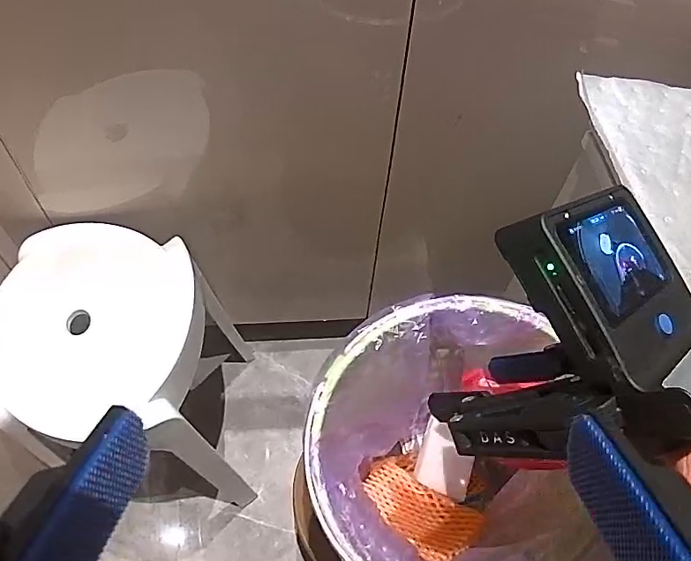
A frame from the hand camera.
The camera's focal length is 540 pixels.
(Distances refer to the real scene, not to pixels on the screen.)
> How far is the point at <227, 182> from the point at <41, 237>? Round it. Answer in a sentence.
That's roughly 27cm.
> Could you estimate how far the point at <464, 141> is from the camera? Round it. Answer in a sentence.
It's about 59cm away.
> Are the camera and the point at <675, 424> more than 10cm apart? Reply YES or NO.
YES
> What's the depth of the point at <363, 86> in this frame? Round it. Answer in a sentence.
That's 51cm.
